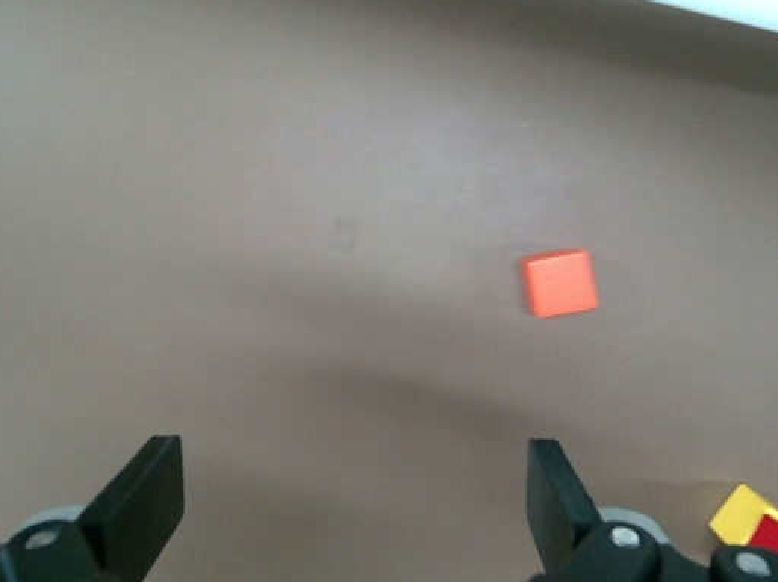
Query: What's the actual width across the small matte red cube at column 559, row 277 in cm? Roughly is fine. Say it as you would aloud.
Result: six centimetres
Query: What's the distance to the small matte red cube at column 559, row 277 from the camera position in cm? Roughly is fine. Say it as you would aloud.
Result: forty-eight centimetres
